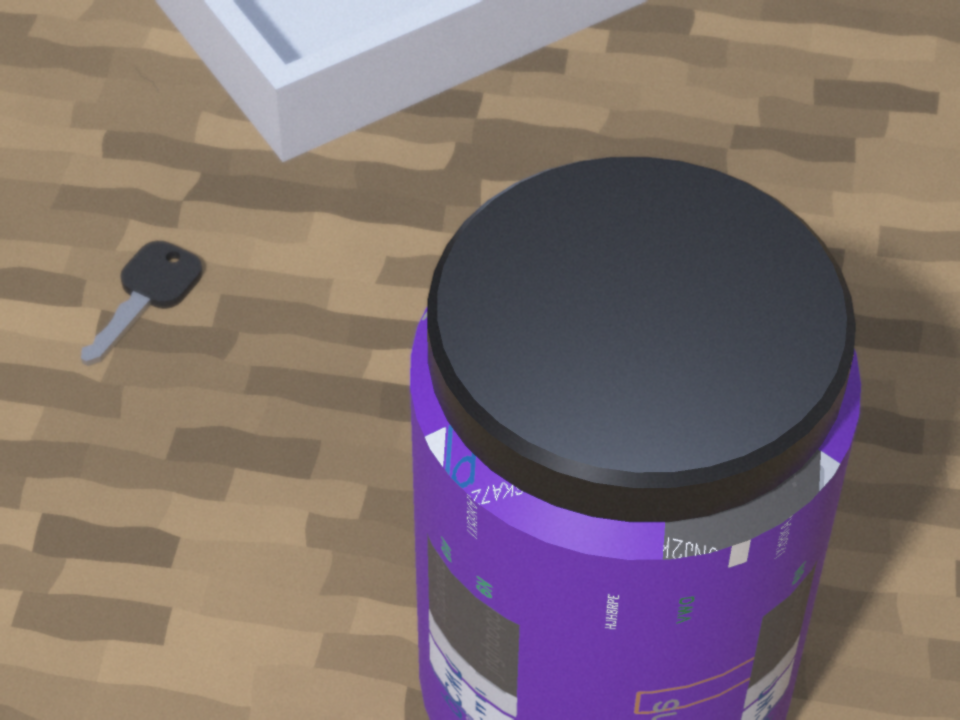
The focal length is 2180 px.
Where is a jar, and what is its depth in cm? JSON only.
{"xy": [626, 447], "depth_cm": 39.1}
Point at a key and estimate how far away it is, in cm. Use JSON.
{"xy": [147, 290], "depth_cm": 59.0}
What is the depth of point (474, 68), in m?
0.643
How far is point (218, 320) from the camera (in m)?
0.587
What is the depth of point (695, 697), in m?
0.444
